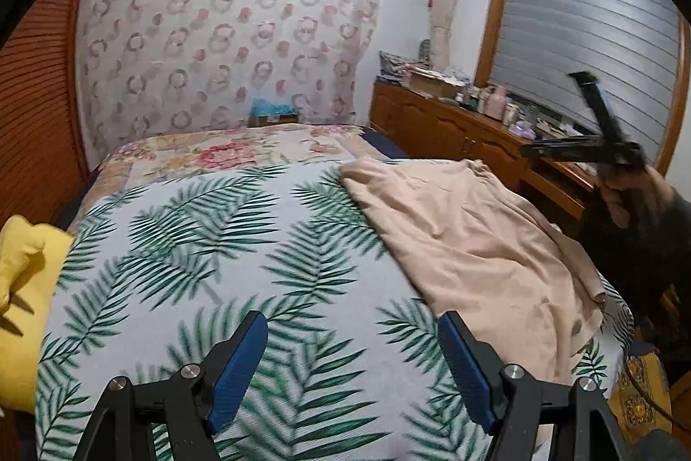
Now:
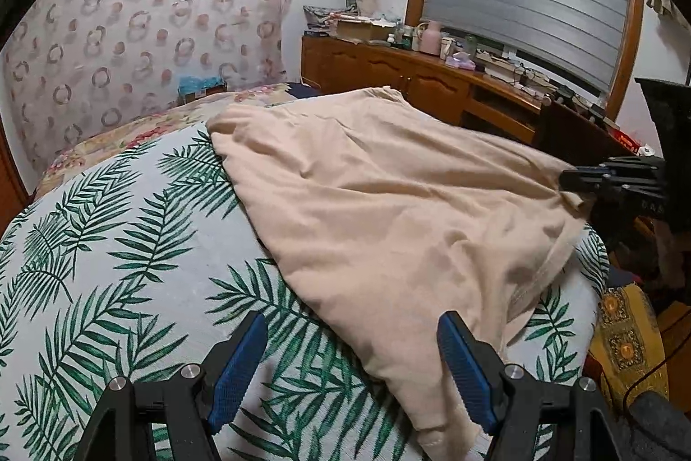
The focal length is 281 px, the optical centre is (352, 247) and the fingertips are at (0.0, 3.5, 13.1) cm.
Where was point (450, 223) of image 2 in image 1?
[540, 288]
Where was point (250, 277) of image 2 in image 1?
[409, 311]
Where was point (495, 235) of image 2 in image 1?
[564, 299]
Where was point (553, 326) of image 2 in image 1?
[593, 368]
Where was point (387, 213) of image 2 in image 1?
[502, 277]
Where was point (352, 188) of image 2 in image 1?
[476, 254]
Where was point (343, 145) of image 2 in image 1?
[462, 216]
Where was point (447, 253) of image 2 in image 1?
[541, 309]
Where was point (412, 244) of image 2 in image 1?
[520, 300]
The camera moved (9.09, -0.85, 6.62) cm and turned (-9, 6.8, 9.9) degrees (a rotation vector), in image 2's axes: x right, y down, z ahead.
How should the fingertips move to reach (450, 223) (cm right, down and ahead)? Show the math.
In image 1: (540, 288)
Lens distortion: too large to triangulate
Depth: about 16.2 cm
Right of the camera: about 5.9 cm
Down from the camera: about -1.4 cm
From the fingertips = (right, down, depth) - fingertips = (5.9, -1.4, 16.2) - (0.0, 3.5, 13.1) = (5.9, -4.9, 3.1) cm
Would the fingertips close on that exact spot? no
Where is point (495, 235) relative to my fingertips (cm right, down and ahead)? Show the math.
In image 1: (564, 299)
Lens distortion: too large to triangulate
Depth: about 15.5 cm
Right of the camera: about 8.7 cm
Down from the camera: about -0.8 cm
From the fingertips = (right, down, depth) - fingertips = (8.7, -0.8, 15.5) - (0.0, 3.5, 13.1) = (8.7, -4.3, 2.4) cm
Would the fingertips close on that exact spot? no
